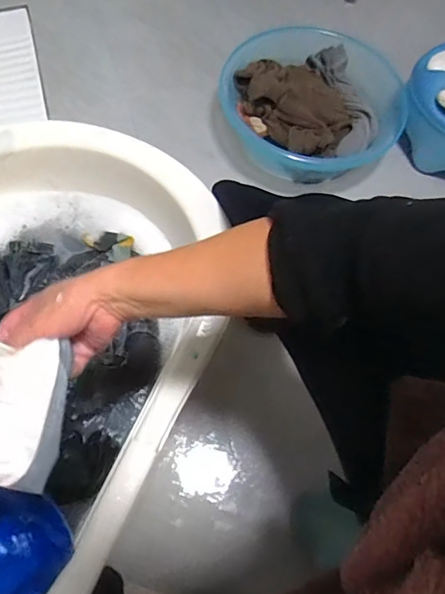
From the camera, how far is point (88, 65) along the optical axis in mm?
1069

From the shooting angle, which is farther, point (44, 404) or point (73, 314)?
point (73, 314)

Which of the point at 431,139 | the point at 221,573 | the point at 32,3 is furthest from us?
the point at 32,3

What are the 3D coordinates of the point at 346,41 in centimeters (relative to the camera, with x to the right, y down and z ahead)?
(26.3, -55.0, 102.8)

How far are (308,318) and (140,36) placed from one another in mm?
1018

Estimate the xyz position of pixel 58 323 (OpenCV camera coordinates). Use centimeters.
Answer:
(-14.9, 2.1, 44.3)

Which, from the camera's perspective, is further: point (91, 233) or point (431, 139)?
point (431, 139)

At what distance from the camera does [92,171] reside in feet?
2.640

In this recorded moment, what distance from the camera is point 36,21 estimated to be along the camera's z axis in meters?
1.134

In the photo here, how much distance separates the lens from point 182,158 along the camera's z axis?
107.0cm

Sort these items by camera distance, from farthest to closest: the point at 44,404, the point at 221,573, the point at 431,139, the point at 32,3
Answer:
the point at 32,3 → the point at 431,139 → the point at 221,573 → the point at 44,404

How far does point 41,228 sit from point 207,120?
1.500ft

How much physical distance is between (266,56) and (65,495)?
928mm

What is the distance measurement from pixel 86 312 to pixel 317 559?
0.584 m

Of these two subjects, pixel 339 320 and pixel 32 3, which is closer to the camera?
pixel 339 320

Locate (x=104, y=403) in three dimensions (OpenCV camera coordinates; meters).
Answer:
(-0.174, 0.149, 0.735)

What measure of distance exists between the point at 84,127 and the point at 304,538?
2.401 ft

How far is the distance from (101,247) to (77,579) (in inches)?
18.39

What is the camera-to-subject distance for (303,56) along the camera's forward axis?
1.058 m

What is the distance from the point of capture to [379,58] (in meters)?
1.055

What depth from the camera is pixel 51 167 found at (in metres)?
0.799

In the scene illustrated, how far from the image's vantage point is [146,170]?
0.777 m

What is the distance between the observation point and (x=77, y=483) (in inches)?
26.82
